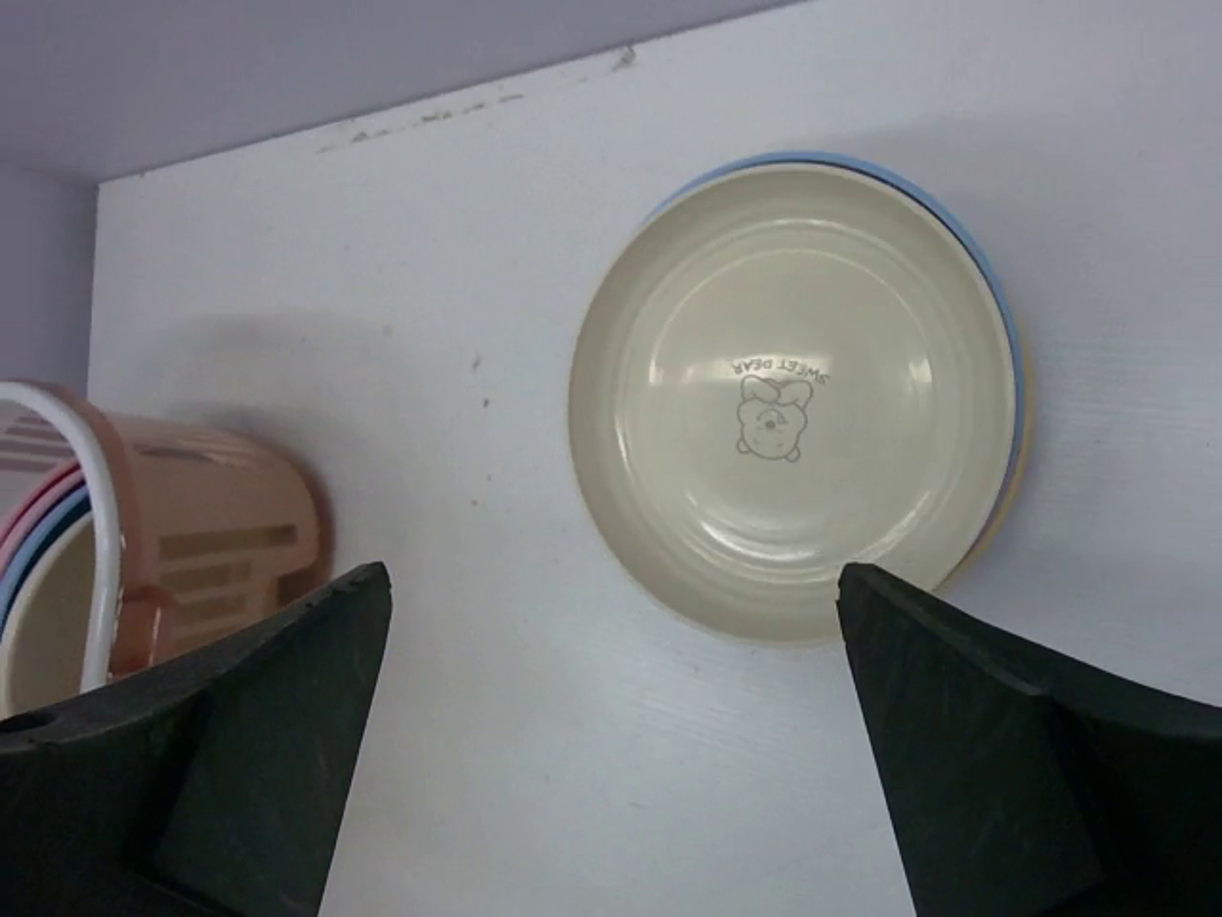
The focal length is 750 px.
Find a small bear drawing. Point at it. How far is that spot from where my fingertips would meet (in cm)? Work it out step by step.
Where the fingertips would meet: at (610, 581), depth ≈ 14.9 cm
Small bear drawing: at (770, 411), depth ≈ 31.8 cm
Forward = object depth - fingertip depth = 31.8 - 14.9 = 16.9 cm
Right of the fingertips ≈ 6.5 cm
Down from the fingertips ≈ -4.5 cm
Distance = √(forward² + right² + down²) = √(16.9² + 6.5² + (-4.5)²) = 18.7 cm
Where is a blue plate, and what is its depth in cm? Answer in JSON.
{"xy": [73, 505], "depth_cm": 41.0}
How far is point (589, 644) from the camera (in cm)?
42.6
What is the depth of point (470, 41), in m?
0.43
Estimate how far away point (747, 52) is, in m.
0.38
